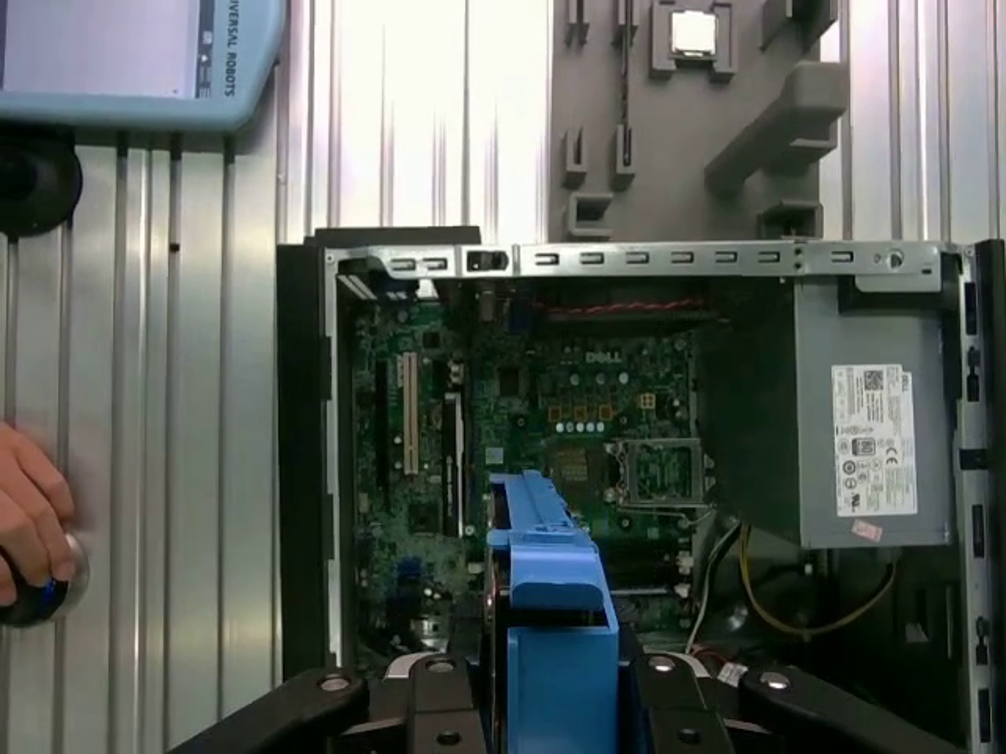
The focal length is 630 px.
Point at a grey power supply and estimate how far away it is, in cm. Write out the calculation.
Position in the image: (873, 426)
Opposite edges: (829, 280), (829, 547)
Apparent size = 547 - 280 = 267 px
Actual size ~ 13.7 cm
Distance from the camera = focal length * actual size / apparent size = 630 * 13.7 / 267 = 32.3 cm
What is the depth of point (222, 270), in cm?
47.0
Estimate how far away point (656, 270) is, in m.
0.30
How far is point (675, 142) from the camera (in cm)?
47.5
